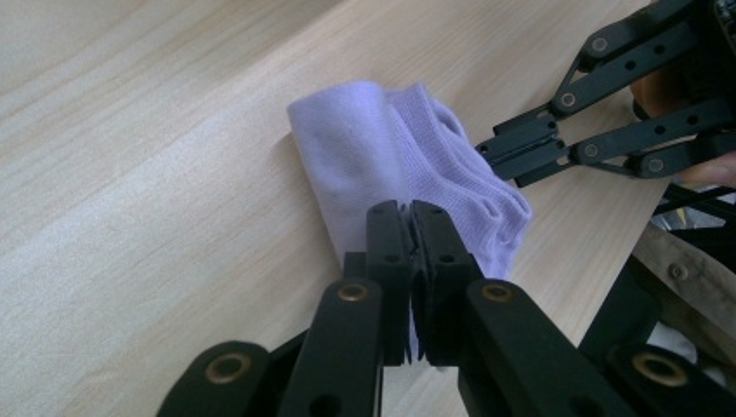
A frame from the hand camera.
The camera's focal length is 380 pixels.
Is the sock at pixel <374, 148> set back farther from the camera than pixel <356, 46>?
no
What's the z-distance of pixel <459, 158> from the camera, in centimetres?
12.9cm
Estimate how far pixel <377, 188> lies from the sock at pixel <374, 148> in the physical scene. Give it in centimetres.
1.2cm
